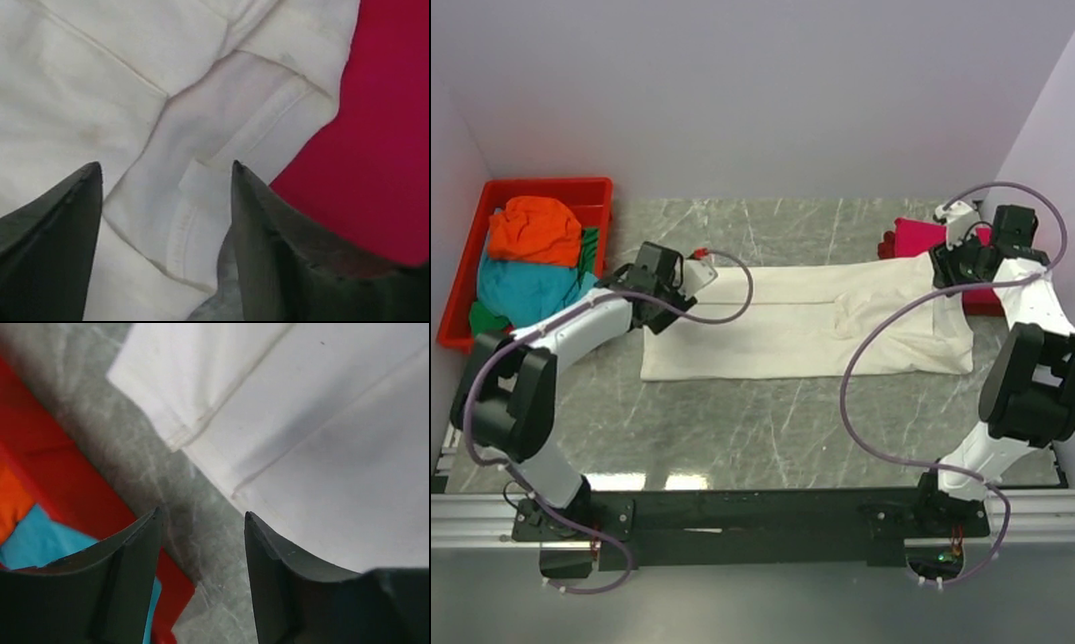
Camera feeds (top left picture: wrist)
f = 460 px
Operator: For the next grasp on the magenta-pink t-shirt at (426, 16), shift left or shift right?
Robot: right
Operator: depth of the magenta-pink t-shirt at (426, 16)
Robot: 22.6 cm
